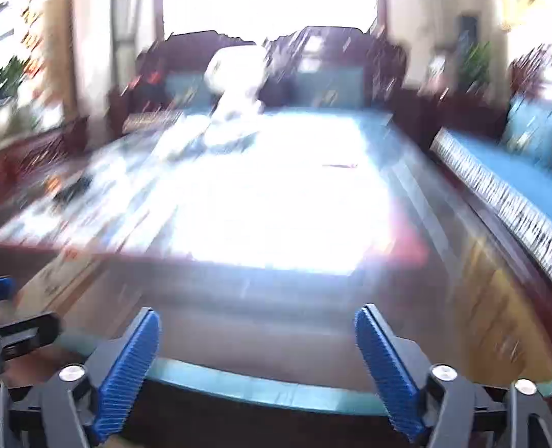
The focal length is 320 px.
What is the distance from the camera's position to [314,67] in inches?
86.41

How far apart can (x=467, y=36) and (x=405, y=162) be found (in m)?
1.84

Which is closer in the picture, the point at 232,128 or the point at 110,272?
the point at 110,272

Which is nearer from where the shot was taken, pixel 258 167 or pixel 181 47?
pixel 258 167

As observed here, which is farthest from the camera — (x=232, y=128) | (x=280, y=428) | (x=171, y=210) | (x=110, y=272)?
(x=232, y=128)

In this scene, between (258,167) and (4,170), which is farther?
(4,170)

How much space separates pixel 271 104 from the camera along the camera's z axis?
209.2cm

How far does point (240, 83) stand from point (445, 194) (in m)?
0.99

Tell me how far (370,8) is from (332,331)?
2684mm

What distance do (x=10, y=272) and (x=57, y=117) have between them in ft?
7.25

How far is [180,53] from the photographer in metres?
2.27

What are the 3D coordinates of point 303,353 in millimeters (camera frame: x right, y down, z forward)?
(24, 106, 242)

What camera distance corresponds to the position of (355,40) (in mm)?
2031

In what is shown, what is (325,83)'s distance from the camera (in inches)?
83.80

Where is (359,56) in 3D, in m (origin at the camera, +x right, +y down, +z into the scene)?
(0.650, -1.264, 2.076)

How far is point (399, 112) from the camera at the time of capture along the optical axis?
1745 millimetres

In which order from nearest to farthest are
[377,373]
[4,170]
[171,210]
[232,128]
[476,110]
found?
[377,373] < [171,210] < [232,128] < [4,170] < [476,110]

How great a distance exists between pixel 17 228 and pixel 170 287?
1.207ft

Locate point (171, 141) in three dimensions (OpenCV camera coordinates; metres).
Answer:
(-0.268, -0.216, 0.765)

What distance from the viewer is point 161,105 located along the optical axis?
2.22 meters

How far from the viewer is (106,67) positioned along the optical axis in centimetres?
219.4

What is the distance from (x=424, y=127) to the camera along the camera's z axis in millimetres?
1657

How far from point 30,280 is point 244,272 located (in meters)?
0.28
